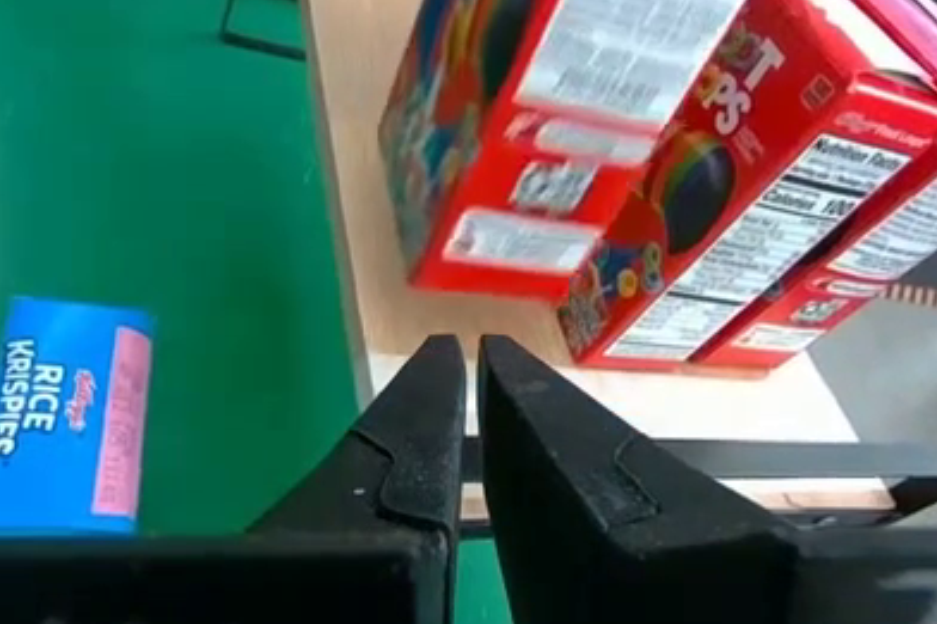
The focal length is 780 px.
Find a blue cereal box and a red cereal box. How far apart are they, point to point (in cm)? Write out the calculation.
Blue cereal box: pixel (63, 424), depth ≈ 19.7 cm
Red cereal box: pixel (811, 115), depth ≈ 18.5 cm
Offset in the image plane ≈ 19.9 cm
Depth offset = 19.7 - 18.5 = 1.2 cm
Straight-line distance = √(offset in the image plane² + depth offset²) = √(19.9² + 1.2²) = 19.9 cm
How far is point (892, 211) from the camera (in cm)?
22.0
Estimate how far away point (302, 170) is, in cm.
48.5
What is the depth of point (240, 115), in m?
0.49
